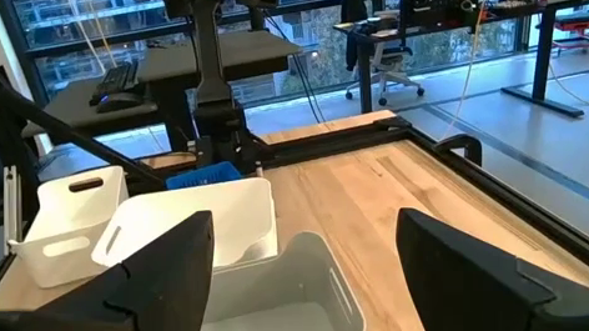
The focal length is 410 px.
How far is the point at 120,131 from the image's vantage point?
1.096 m

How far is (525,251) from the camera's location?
505 millimetres

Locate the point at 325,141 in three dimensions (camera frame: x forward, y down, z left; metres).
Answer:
(0.857, -0.050, -0.063)

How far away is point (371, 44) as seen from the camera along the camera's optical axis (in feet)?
9.790

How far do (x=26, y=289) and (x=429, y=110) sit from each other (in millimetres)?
3323

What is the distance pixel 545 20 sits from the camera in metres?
3.050

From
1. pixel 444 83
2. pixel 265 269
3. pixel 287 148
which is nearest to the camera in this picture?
pixel 265 269

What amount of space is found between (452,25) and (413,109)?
1089 millimetres

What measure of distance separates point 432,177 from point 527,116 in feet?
9.400

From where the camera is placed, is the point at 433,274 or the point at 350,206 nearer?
the point at 433,274

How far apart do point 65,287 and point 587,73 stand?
4421 millimetres

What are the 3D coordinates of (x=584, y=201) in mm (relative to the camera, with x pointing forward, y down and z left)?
(2108, 182, -1455)

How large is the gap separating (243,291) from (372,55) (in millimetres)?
3093

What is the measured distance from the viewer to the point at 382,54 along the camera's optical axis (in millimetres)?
3540

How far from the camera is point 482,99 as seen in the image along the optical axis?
3.522m

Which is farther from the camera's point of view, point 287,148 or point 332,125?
point 332,125

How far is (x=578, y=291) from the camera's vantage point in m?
0.066

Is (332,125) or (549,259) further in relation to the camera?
(332,125)

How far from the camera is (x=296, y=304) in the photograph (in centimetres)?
40.6

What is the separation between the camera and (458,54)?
3904 mm

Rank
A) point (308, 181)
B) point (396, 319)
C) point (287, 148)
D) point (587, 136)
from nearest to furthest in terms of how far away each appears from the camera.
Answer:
point (396, 319)
point (308, 181)
point (287, 148)
point (587, 136)

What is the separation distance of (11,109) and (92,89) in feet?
2.455

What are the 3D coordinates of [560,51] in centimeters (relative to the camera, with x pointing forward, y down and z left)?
(437.0, -119.7, -280.0)
